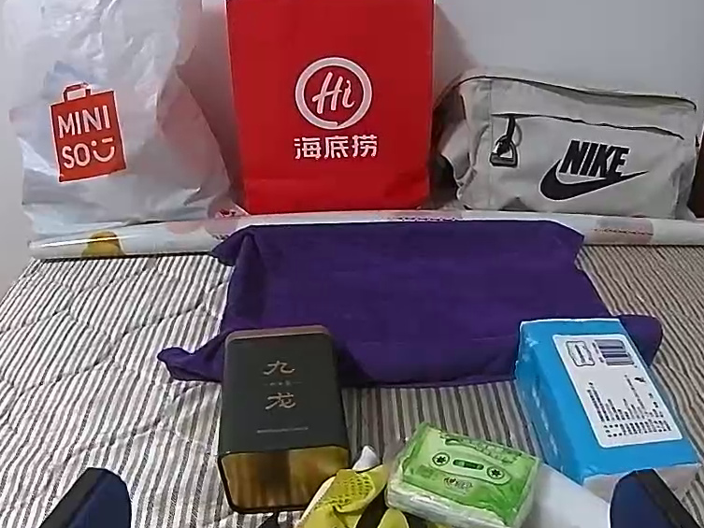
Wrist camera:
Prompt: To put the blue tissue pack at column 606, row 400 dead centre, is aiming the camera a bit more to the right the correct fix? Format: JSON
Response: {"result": "yes"}

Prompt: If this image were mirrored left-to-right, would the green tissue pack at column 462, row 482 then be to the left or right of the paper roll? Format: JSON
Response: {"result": "right"}

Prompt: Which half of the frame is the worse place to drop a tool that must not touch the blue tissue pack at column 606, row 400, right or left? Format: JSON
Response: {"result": "right"}

